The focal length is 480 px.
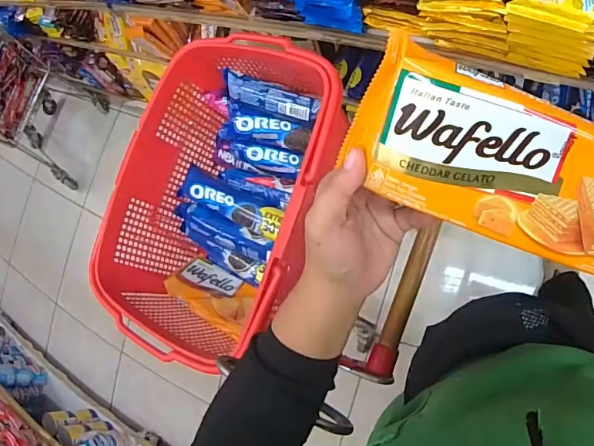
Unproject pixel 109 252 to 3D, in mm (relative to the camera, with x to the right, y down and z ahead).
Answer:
(-259, 48, 615)

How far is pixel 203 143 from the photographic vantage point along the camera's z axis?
0.711 meters

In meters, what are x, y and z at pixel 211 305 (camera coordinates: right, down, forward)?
(-0.123, 0.116, 0.652)

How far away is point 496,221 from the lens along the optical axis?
25.7cm

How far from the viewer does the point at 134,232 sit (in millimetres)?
654

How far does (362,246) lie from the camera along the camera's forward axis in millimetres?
302

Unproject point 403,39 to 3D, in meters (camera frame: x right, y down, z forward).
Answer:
(0.054, -0.095, 0.228)

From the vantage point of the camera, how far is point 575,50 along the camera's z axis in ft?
1.369

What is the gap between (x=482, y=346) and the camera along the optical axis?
386 mm

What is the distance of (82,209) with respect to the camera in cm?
153.3

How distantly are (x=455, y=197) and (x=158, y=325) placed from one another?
44.4cm

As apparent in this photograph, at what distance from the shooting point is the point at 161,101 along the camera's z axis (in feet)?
2.063

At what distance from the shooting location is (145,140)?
0.633m
